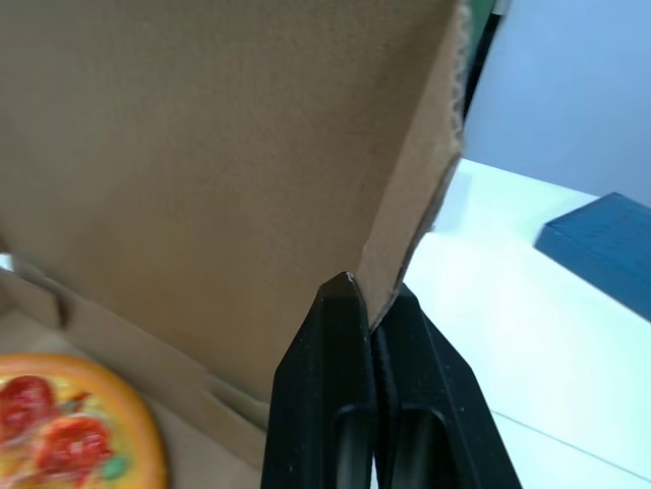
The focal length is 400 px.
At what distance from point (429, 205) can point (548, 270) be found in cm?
38.1

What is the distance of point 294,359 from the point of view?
68 millimetres

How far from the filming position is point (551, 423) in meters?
0.26

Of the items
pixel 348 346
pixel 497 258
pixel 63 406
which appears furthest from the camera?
pixel 497 258

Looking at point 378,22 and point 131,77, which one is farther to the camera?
point 131,77

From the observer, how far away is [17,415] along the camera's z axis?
0.691 feet

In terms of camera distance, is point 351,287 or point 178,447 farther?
point 178,447

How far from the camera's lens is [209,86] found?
10.5cm

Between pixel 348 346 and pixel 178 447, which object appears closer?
pixel 348 346

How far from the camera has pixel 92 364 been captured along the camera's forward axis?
9.32 inches

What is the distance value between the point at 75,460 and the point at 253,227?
0.555ft

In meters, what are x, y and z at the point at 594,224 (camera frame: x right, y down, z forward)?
(0.276, -0.022, 0.404)

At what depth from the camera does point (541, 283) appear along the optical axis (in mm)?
369

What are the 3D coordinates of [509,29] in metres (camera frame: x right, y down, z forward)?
(0.291, -0.345, 0.627)

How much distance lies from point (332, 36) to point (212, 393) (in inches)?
7.52

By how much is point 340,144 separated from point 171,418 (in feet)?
0.70

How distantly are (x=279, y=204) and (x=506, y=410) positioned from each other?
23.3 centimetres

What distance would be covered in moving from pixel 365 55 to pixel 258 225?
0.06 metres

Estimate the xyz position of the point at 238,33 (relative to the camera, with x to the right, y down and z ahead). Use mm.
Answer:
(-20, -49, 91)

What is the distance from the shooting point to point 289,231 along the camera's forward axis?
0.12 metres

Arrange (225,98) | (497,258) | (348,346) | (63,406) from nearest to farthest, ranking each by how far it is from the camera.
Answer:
(348,346), (225,98), (63,406), (497,258)

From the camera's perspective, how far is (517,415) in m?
0.26

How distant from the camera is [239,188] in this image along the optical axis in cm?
12.2
